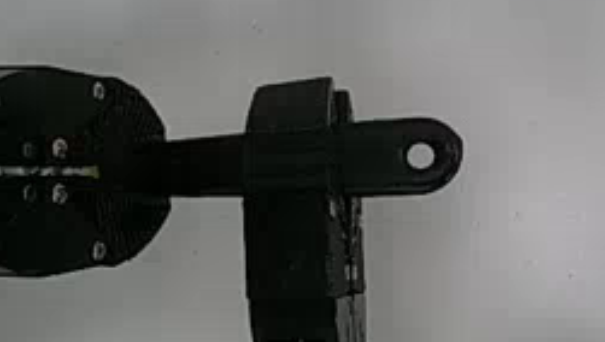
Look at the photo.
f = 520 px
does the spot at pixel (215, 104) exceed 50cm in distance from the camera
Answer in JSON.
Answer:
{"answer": false}
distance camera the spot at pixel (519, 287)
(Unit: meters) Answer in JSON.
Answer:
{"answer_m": 0.333}
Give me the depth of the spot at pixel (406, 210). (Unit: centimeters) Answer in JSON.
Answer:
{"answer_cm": 29.7}
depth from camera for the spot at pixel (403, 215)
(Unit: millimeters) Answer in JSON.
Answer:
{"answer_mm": 298}
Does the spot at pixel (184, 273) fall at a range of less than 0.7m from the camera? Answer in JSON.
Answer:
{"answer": true}
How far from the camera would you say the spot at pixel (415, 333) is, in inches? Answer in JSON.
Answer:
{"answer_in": 12.9}
